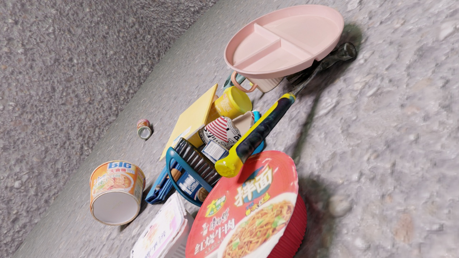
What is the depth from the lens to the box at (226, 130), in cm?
67.3
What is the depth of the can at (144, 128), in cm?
140.5
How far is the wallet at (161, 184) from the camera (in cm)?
82.0
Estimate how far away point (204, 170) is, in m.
0.569
